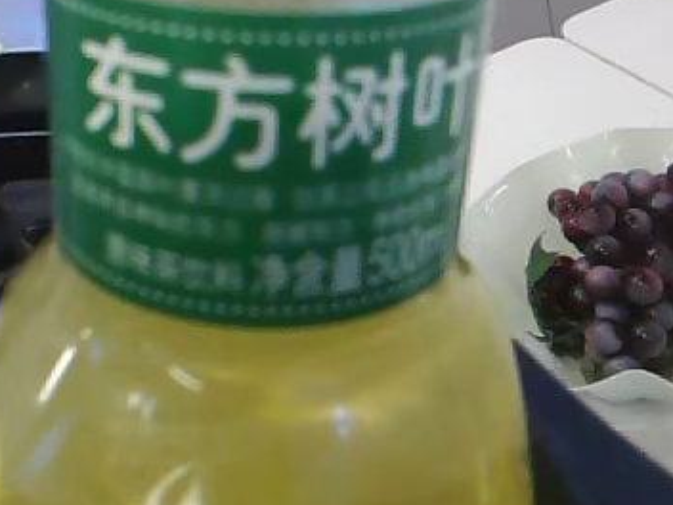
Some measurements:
[request] Could you check which is nearer to the camera, the grape at x=649, y=253 or the spot at x=260, y=297? Reply in plain English.
[reply] Out of the grape at x=649, y=253 and the spot at x=260, y=297, closest to the camera is the spot at x=260, y=297.
[request] Depth of the spot at x=666, y=395 minus depth of the spot at x=356, y=444? Reply in plain English.
[reply] Taking the spot at x=356, y=444 as the reference, the spot at x=666, y=395 is farther away by 15.1 inches.
[request] From the camera, how far is the spot at x=662, y=423? Reply in plain English.
[reply] The spot at x=662, y=423 lies at roughly 19.1 inches from the camera.
